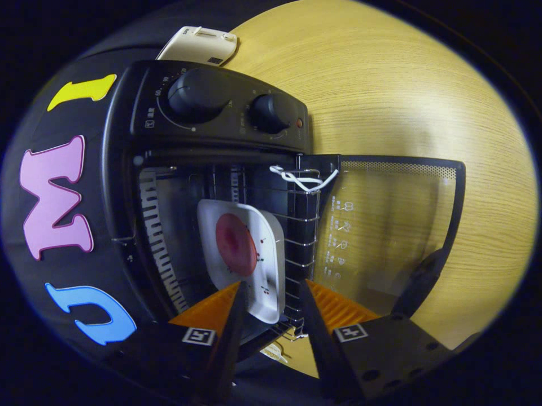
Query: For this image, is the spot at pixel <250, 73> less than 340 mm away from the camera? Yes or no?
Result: Yes.
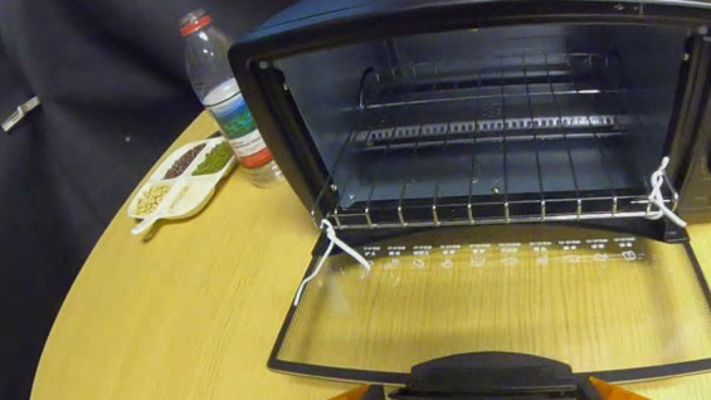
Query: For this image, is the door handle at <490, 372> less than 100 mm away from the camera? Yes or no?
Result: No.
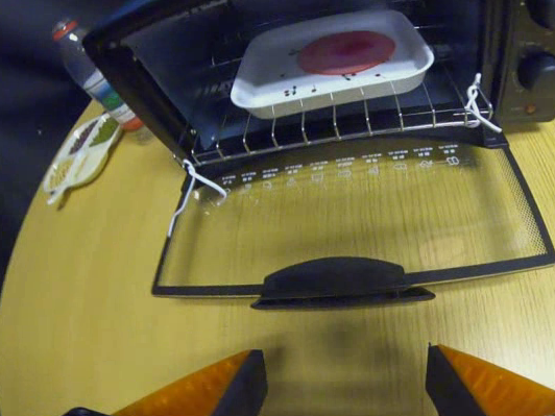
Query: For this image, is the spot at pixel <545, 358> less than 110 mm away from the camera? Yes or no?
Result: No.
